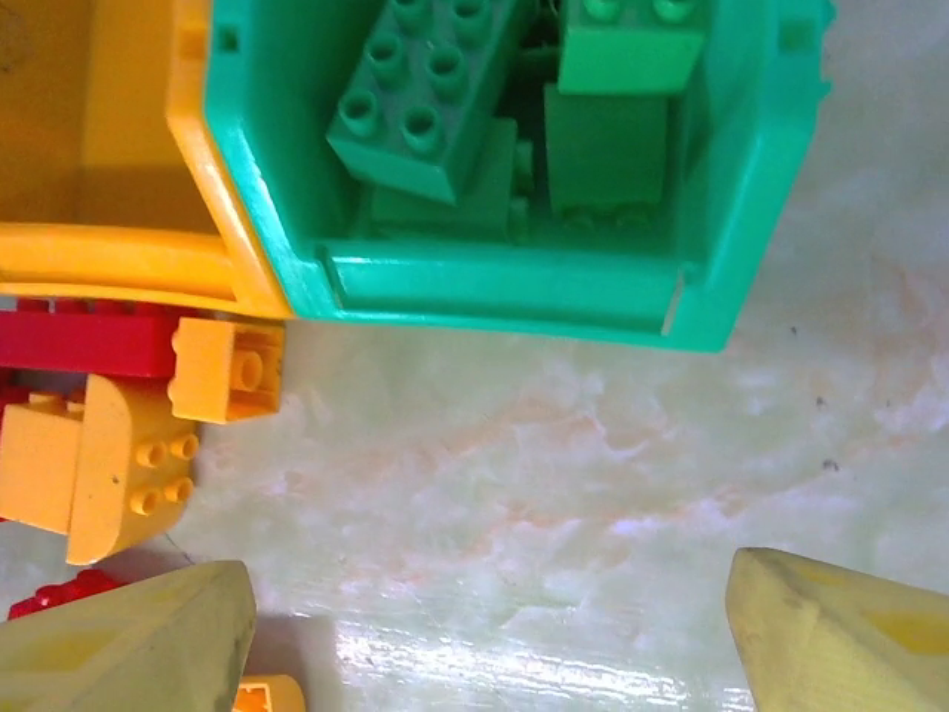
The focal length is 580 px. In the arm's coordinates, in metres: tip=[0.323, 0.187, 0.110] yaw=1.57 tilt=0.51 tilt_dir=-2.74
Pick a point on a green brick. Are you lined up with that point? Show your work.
Green brick: pixel (608, 141)
Spot straight below the gripper: (554, 477)
Error right in the image ~ 0.021 m
Error up in the image ~ 0.095 m
Image right, in the arm's axes = (cos(yaw), sin(yaw)) = (cos(1.57), sin(1.57)) = (0.001, 1.000)
Image up, in the arm's axes = (-sin(yaw), cos(yaw)) = (-1.000, 0.001)
Move = error right * image right + error up * image up = 0.021 * (0.001, 1.000) + 0.095 * (-1.000, 0.001) = (-0.095, 0.021) m
Target = tip + move = (0.323, 0.187) + (-0.095, 0.021) = (0.228, 0.208) m
Distance to move = sqrt((-0.095)**2 + 0.021**2) = 0.097 m
Lined up (within 0.02 m)? 0.097 >= 0.02, so no
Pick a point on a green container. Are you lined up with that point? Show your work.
Green container: pixel (660, 278)
Spot straight below the gripper: (554, 477)
Error right in the image ~ 0.032 m
Error up in the image ~ 0.056 m
Image right, in the arm's axes = (cos(yaw), sin(yaw)) = (cos(1.57), sin(1.57)) = (0.001, 1.000)
Image up, in the arm's axes = (-sin(yaw), cos(yaw)) = (-1.000, 0.001)
Move = error right * image right + error up * image up = 0.032 * (0.001, 1.000) + 0.056 * (-1.000, 0.001) = (-0.056, 0.032) m
Target = tip + move = (0.323, 0.187) + (-0.056, 0.032) = (0.267, 0.219) m
Distance to move = sqrt((-0.056)**2 + 0.032**2) = 0.064 m
Lined up (within 0.02 m)? 0.064 >= 0.02, so no
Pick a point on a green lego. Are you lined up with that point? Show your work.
Green lego: pixel (417, 104)
Spot straight below the gripper: (554, 477)
Error right in the image ~ -0.022 m
Error up in the image ~ 0.097 m
Image right, in the arm's axes = (cos(yaw), sin(yaw)) = (cos(1.57), sin(1.57)) = (0.001, 1.000)
Image up, in the arm's axes = (-sin(yaw), cos(yaw)) = (-1.000, 0.001)
Move = error right * image right + error up * image up = -0.022 * (0.001, 1.000) + 0.097 * (-1.000, 0.001) = (-0.097, -0.022) m
Target = tip + move = (0.323, 0.187) + (-0.097, -0.022) = (0.226, 0.165) m
Distance to move = sqrt((-0.097)**2 + (-0.022)**2) = 0.099 m
Lined up (within 0.02 m)? 0.099 >= 0.02, so no
